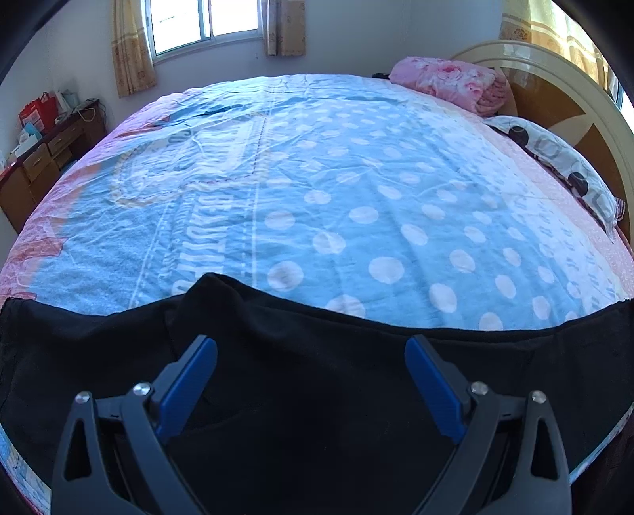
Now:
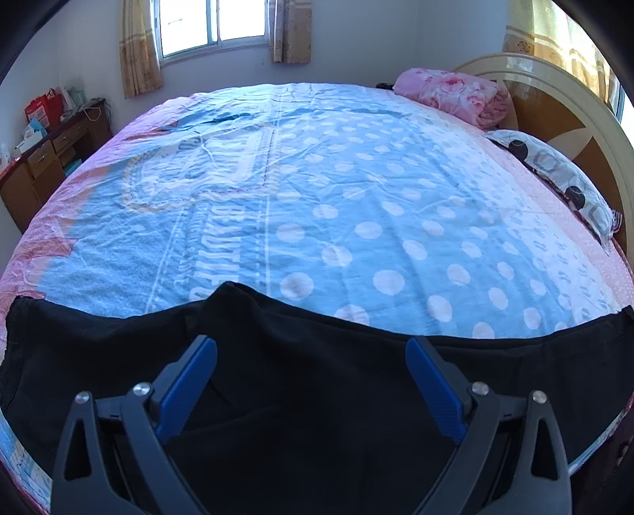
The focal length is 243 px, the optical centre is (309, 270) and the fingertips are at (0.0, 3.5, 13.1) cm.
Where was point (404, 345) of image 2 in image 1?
[404, 343]
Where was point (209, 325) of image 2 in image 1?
[190, 320]
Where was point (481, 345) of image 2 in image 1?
[488, 338]
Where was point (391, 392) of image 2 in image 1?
[390, 393]
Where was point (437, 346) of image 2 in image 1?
[440, 340]
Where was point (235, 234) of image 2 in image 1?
[221, 223]
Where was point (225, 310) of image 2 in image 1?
[204, 303]
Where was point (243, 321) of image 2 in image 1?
[224, 314]
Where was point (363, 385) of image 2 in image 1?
[359, 385]
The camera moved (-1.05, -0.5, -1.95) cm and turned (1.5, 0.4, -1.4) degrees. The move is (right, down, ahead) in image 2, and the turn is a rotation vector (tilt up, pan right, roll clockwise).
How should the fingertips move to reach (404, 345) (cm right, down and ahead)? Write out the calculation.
Match in image 1: (404, 343)
Lens distortion: small
With the camera's turn undone = (404, 343) rotated by (-1.5, -0.4, 1.4) degrees = (401, 352)
Disparity in y = 352 - 345 = 7 px, too small to triangulate
Depth ~ 17.7 cm
Right of the camera ~ 7.6 cm
Down from the camera ~ 6.0 cm
Offset = (right, down, depth) - fingertips = (7.6, 6.0, 17.7) - (0.0, 3.5, 13.1) = (7.6, 2.5, 4.6) cm
Would closing now pinch that exact spot? no
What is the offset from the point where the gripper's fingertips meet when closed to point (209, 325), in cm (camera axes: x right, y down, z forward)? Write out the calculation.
Match in image 1: (190, 320)
Lens distortion: too large to triangulate
Depth ~ 17.5 cm
Right of the camera ~ -7.8 cm
Down from the camera ~ 4.3 cm
Offset = (right, down, depth) - fingertips = (-7.8, 4.3, 17.5) - (0.0, 3.5, 13.1) = (-7.8, 0.8, 4.4) cm
Would closing now pinch that exact spot? no
